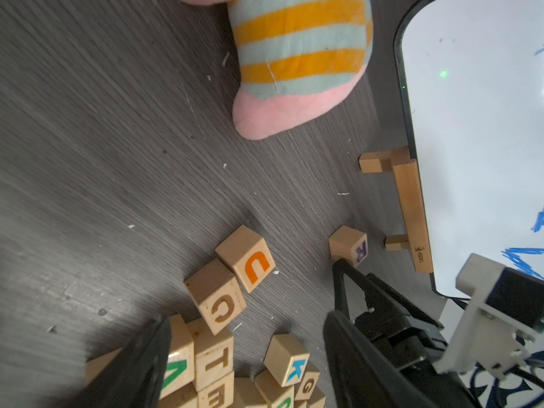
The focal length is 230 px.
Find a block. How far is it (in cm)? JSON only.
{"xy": [244, 252], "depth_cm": 15.9}
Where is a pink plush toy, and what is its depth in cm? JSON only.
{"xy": [303, 43], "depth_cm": 10.5}
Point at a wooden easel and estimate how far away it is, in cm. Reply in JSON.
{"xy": [376, 162], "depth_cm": 25.6}
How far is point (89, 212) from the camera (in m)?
0.126
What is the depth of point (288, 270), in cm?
23.1
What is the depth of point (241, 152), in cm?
17.4
